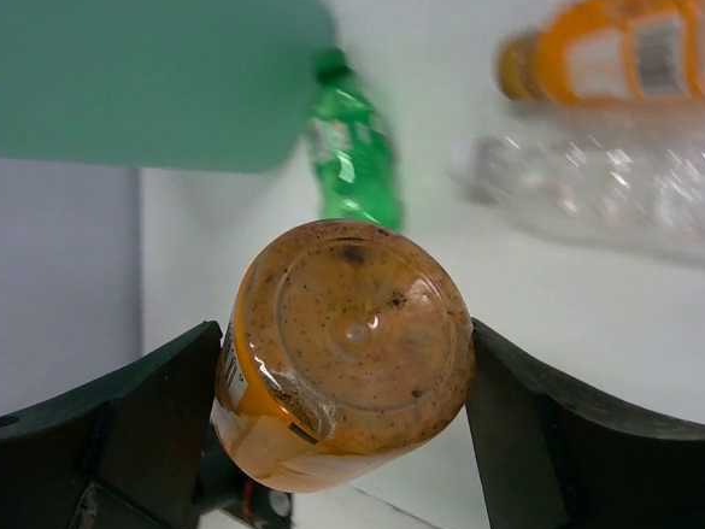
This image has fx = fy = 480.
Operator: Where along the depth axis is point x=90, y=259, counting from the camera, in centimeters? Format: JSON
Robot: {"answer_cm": 69.5}
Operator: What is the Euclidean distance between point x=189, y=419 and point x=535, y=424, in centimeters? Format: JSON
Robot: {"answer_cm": 8.1}
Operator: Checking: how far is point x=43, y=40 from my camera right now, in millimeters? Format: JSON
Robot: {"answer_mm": 279}
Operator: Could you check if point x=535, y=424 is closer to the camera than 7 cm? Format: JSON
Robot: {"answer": false}
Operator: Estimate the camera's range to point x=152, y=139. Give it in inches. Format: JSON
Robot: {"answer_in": 14.6}
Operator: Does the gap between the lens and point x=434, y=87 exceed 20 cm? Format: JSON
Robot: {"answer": true}
